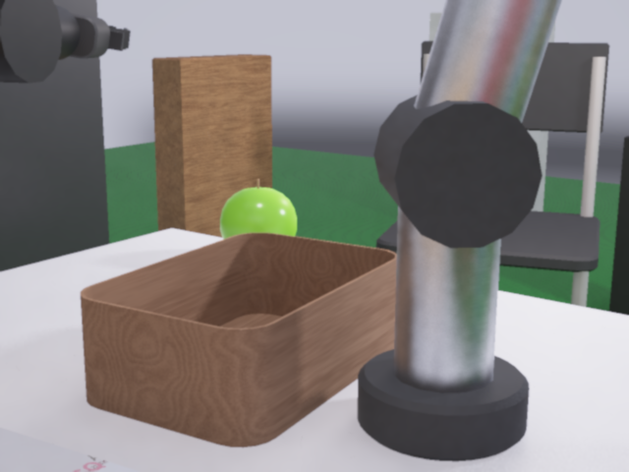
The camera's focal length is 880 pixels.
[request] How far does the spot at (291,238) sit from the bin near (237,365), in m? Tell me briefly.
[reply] It comes to 0.232 m.
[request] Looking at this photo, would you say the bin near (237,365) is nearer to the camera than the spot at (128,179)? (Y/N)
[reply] Y.
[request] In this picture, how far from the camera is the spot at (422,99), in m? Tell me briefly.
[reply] Maybe 0.507 m.
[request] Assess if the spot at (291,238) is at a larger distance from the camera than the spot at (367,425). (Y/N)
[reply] Y.
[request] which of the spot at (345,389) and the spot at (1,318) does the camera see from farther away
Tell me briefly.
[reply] The spot at (1,318) is the farther one.
